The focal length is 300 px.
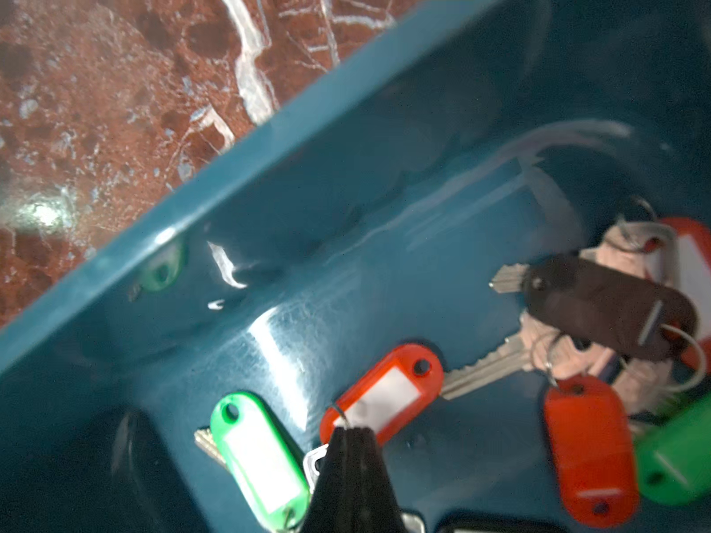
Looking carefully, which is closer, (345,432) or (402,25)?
(402,25)

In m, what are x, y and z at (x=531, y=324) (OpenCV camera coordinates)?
(0.058, 0.018, 0.099)

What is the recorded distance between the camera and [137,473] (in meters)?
0.12

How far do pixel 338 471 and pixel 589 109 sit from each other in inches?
4.57

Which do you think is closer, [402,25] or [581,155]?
[402,25]

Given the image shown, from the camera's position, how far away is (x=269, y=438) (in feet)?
0.35

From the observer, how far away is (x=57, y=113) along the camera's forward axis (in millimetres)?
116

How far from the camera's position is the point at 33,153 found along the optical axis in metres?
0.12

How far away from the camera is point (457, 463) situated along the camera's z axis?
0.10 meters

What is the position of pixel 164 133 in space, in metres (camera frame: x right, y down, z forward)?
(-0.073, -0.047, 0.112)

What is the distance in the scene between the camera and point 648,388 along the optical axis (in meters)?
0.10

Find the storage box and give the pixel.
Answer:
(350, 185)

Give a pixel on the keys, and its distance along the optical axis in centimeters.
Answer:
[603,314], 9.4 centimeters

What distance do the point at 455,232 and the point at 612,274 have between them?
0.05 m

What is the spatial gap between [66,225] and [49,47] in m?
0.07

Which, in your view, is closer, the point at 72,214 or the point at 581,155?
the point at 581,155

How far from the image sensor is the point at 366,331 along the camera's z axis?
10.6 cm

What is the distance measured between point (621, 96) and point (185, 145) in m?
0.14

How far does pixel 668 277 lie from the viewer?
0.09 meters
